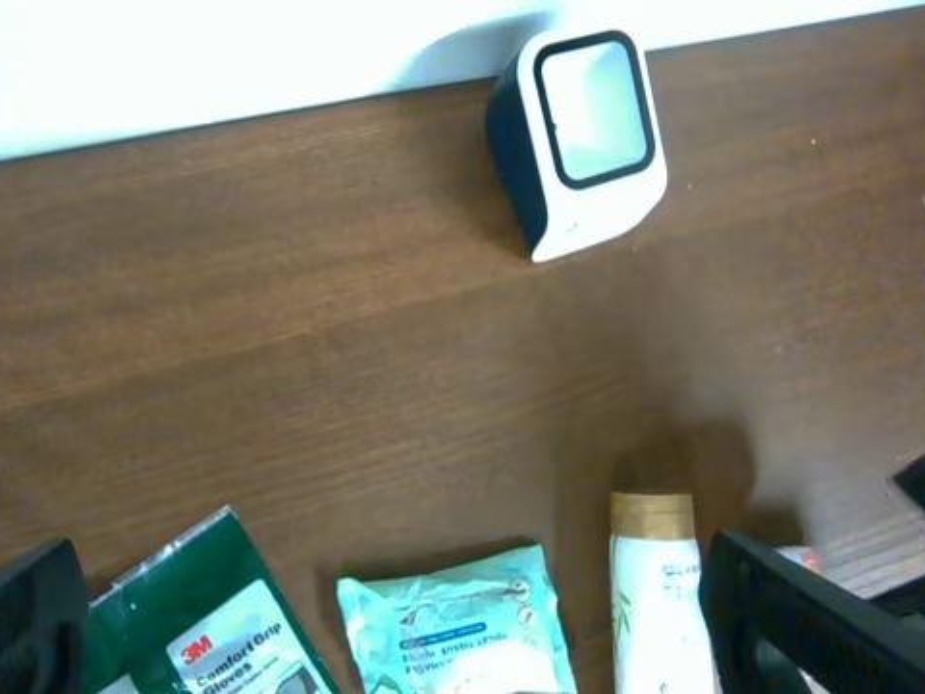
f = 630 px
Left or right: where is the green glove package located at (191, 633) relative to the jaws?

Left, as far as I can tell.

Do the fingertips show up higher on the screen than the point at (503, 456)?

No.

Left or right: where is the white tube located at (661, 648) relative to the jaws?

Right, as far as I can tell.

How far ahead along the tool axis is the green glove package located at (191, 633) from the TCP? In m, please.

About 0.16 m along the axis.

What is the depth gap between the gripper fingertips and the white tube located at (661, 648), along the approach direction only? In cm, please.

About 17 cm along the axis.

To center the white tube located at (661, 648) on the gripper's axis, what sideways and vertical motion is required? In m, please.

The gripper should go 0.15 m to the right and 0.24 m down.

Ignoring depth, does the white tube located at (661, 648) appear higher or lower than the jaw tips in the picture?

The white tube located at (661, 648) is lower in the picture.

